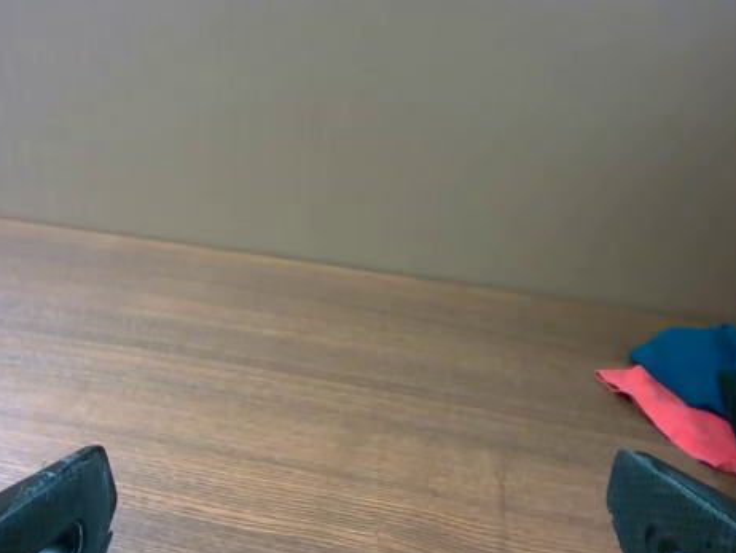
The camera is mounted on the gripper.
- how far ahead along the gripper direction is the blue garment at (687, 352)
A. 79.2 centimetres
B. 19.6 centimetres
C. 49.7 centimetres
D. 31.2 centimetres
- D.
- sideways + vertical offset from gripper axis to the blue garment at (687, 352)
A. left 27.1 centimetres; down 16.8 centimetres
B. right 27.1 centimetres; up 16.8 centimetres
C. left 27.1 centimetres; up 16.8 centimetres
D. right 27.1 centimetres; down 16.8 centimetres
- D.
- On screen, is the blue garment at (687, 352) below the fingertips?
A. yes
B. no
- B.
